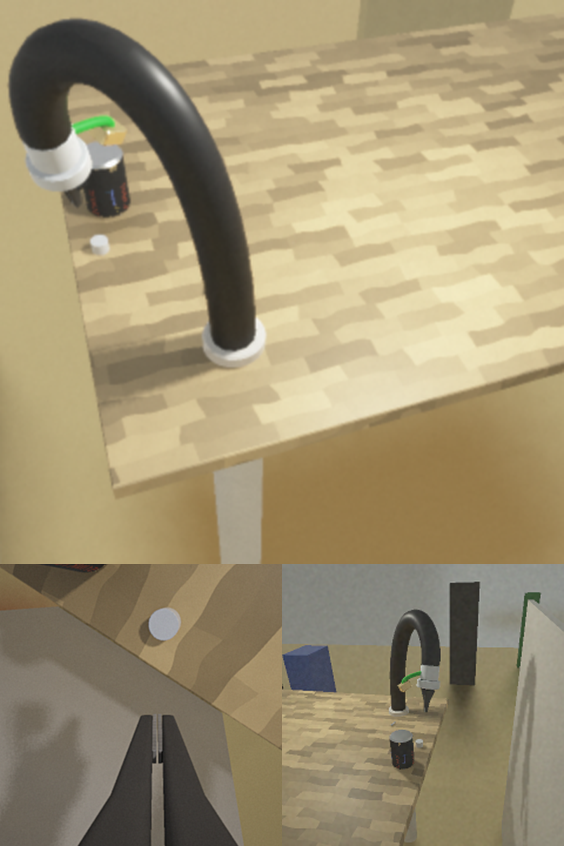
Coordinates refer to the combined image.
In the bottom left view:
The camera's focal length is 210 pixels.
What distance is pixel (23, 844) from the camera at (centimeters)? 33.7 centimeters
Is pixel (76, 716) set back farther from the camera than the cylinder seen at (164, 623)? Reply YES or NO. YES
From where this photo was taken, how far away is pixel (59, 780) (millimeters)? 432 millimeters
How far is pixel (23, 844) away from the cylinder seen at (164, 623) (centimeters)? 37.1 centimeters
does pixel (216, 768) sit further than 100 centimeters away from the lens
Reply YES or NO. NO
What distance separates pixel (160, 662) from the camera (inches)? 8.7 inches
